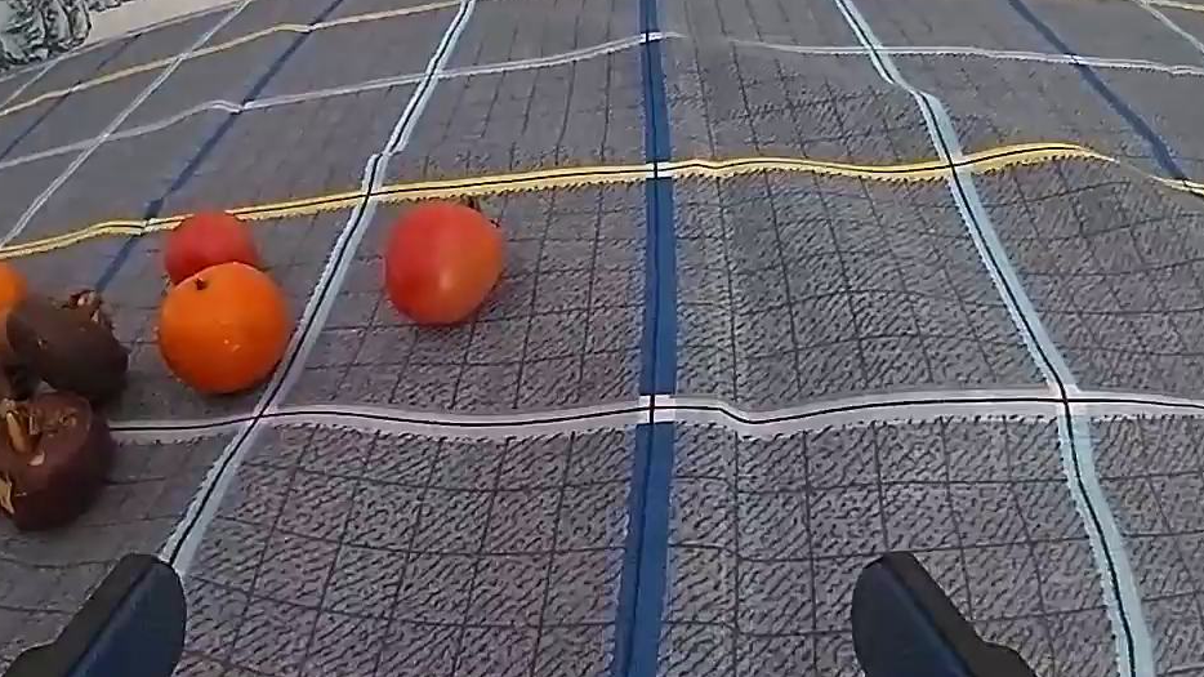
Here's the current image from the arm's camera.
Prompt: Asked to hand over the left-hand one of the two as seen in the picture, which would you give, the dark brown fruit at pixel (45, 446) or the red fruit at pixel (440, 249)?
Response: the dark brown fruit

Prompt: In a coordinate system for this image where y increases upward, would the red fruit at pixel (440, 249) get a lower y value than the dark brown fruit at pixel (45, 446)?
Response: no

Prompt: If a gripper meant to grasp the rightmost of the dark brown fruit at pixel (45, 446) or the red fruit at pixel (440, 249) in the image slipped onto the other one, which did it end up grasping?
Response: the dark brown fruit

